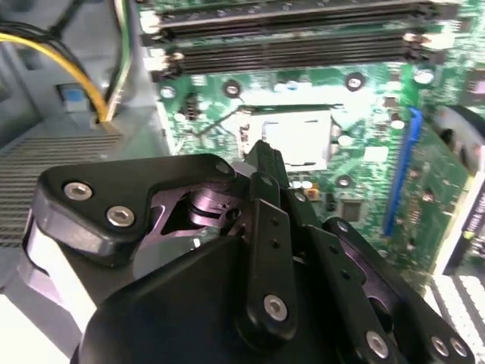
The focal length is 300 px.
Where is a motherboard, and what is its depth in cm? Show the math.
Pixel: (341, 83)
Edges: (167, 138), (445, 138)
Span in pixels = 445 - 167 = 278 px
True span ≈ 17.7 cm
Depth = focal length × true span / span in pixels = 300 × 17.7 / 278 = 19.1 cm
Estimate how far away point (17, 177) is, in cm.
15.9
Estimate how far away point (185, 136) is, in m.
0.22
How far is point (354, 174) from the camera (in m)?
0.22
